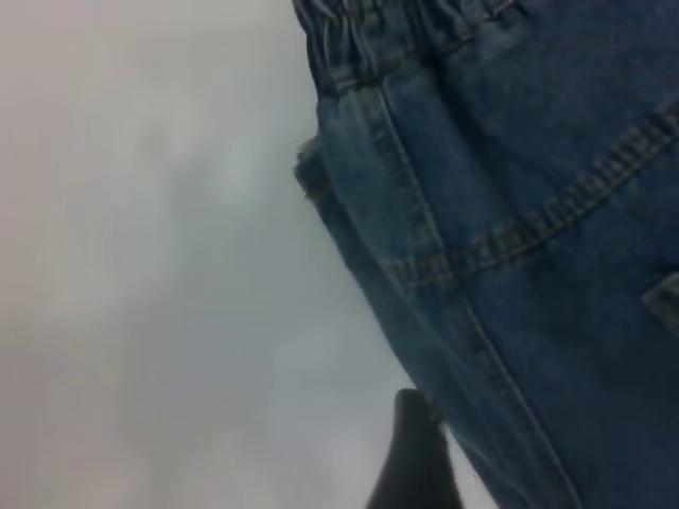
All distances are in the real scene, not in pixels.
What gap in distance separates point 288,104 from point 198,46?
5.3cm

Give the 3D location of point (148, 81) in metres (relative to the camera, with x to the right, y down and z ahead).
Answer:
(-0.088, -0.085, 0.308)

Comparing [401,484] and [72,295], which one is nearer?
[401,484]

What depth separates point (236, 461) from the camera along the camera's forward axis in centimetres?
29.7

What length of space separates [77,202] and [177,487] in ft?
0.479

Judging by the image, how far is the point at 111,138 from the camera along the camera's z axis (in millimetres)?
314

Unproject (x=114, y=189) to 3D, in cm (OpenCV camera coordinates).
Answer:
(-10.6, -3.5, 31.4)

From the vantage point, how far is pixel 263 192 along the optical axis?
293 mm

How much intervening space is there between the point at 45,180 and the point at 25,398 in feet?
0.366

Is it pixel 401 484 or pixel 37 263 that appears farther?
pixel 37 263

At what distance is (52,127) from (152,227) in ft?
0.245

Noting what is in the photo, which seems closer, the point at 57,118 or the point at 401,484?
the point at 401,484

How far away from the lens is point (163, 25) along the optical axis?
1.006ft

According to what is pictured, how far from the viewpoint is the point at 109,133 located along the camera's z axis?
31.4cm

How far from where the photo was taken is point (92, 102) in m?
0.317

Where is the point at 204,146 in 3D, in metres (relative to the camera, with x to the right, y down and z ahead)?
(-0.060, -0.053, 0.300)

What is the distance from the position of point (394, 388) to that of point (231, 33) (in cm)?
17.7

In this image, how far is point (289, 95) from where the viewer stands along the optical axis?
289 millimetres

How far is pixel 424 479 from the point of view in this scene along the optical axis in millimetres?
92

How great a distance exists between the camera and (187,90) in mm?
303

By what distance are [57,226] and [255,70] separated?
0.415 ft
